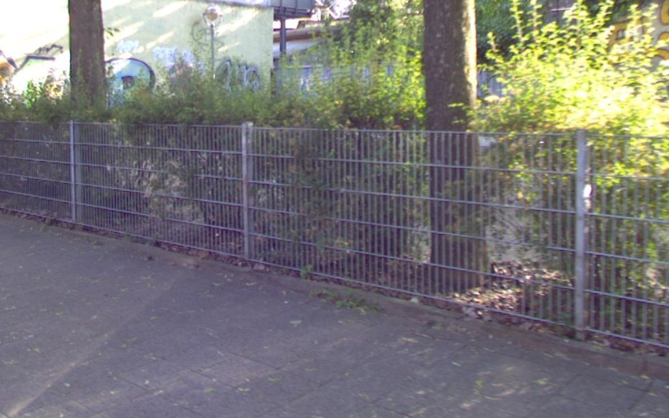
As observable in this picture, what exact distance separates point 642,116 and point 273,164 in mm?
2431

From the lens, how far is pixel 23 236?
24.1 feet

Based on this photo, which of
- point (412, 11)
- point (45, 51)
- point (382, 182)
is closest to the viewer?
point (382, 182)

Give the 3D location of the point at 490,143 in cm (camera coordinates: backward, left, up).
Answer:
(-463, -98, 42)

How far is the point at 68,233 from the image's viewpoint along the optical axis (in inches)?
279

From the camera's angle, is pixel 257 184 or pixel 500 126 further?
pixel 257 184

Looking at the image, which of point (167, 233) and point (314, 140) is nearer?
point (314, 140)

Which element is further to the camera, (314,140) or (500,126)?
(314,140)

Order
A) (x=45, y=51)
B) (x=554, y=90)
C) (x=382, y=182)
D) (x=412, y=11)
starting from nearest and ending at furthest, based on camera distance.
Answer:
1. (x=554, y=90)
2. (x=382, y=182)
3. (x=45, y=51)
4. (x=412, y=11)

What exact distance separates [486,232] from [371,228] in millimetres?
1039

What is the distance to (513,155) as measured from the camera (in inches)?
162

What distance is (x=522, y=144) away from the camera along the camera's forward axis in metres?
4.20

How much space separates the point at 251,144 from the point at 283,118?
0.63 m

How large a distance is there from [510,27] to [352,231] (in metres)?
12.0

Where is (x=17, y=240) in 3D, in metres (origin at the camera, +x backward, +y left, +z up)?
(-7.15, 3.30, -0.33)

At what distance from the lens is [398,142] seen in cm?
543

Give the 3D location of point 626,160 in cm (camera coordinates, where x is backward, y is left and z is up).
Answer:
(-386, -150, 26)

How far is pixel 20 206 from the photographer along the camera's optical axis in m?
8.06

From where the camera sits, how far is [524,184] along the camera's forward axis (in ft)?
13.6

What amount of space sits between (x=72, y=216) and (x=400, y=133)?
167 inches

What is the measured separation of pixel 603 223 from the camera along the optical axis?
12.8 feet

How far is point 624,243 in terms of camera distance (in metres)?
3.98

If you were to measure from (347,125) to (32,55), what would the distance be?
11.8 metres
